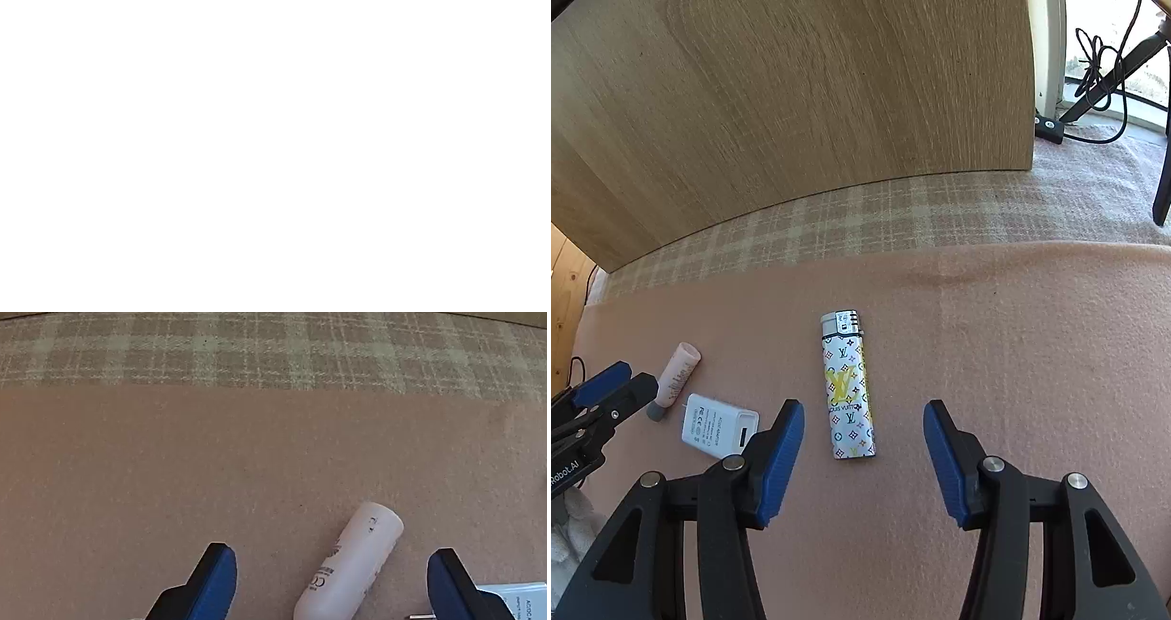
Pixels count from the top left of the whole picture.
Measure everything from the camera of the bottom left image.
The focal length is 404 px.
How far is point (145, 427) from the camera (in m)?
0.17
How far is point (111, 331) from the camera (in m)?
0.19
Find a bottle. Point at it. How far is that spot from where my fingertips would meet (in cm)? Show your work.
Where the fingertips would meet: pixel (331, 552), depth ≈ 13.1 cm
Bottle: pixel (346, 580), depth ≈ 13.8 cm
Ahead = object depth - fingertip depth = 13.8 - 13.1 = 0.7 cm
Right of the fingertips ≈ 0.5 cm
Down from the fingertips ≈ 1.3 cm
Straight-line distance = √(ahead² + right² + down²) = √(0.7² + 0.5² + 1.3²) = 1.6 cm
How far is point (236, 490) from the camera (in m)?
0.17
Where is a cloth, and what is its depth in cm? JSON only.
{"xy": [225, 351], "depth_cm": 19.9}
